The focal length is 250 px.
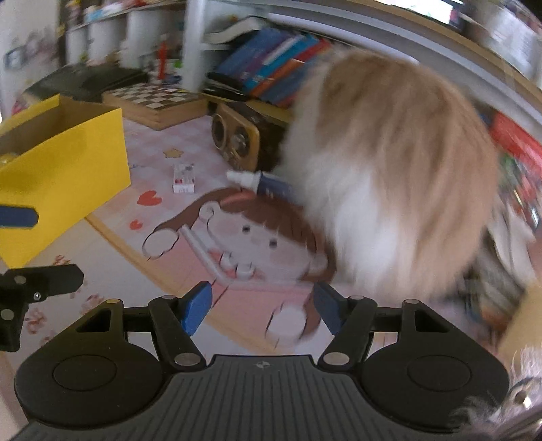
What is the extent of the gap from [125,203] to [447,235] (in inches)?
14.33

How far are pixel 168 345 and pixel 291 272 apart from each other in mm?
210

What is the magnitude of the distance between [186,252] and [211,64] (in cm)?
52.3

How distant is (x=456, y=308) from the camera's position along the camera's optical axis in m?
0.245

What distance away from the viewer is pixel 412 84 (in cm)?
16.1

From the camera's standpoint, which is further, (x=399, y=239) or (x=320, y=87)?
(x=320, y=87)

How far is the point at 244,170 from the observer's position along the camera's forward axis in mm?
361

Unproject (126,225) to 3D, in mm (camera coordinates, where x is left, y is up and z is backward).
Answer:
(161, 0, -273)

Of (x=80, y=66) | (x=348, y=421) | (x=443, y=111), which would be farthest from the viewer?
(x=80, y=66)

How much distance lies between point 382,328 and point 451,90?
0.209 meters

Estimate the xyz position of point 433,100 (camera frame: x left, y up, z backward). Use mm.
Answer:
(-143, 103, -154)

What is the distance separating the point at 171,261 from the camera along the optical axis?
250 mm

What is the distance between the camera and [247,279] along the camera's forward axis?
25.0 cm

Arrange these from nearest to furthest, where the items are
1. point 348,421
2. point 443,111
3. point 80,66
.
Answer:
point 348,421 < point 443,111 < point 80,66

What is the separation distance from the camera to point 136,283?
223 millimetres

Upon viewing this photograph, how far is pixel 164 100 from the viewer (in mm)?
477

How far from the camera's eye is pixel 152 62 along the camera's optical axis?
0.731m

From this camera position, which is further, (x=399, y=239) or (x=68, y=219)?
(x=68, y=219)

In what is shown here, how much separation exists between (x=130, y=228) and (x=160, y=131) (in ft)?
0.909

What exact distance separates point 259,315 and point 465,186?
218mm

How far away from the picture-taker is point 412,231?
0.181m

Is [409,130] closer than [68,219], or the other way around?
[409,130]

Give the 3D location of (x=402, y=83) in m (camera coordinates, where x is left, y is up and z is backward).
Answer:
(-0.119, 0.119, -0.164)
